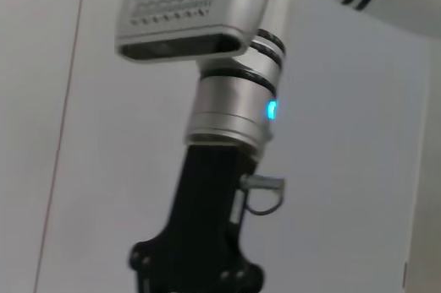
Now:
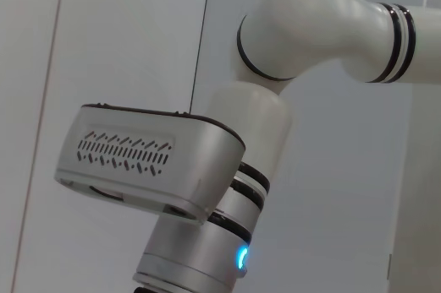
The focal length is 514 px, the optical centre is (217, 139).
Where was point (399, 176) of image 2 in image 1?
[413, 183]
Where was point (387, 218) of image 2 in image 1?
[402, 226]
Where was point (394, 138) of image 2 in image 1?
[408, 147]
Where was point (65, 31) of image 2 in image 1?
[83, 49]
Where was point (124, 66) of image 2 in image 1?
[141, 80]
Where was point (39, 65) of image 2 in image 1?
[59, 82]
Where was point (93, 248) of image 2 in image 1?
[112, 257]
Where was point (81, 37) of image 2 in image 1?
[99, 54]
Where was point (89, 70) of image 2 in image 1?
[106, 85]
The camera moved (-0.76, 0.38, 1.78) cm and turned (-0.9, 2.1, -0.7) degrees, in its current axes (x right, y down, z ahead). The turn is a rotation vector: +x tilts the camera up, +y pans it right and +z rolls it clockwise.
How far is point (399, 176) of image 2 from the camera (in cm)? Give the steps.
In image 1: (413, 183)
Lens distortion: small
Without the rotation = (413, 183) rotated by (0.9, -2.1, 0.7) degrees = (391, 177)
Disparity in x = 391 - 399 = -8 px, too small to triangulate
Depth ≈ 89.4 cm
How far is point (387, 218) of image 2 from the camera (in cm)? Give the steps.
In image 1: (402, 226)
Lens distortion: small
Without the rotation = (402, 226) rotated by (0.9, -2.1, 0.7) degrees = (380, 219)
Disparity in x = 380 - 387 = -7 px, too small to triangulate
Depth ≈ 88.4 cm
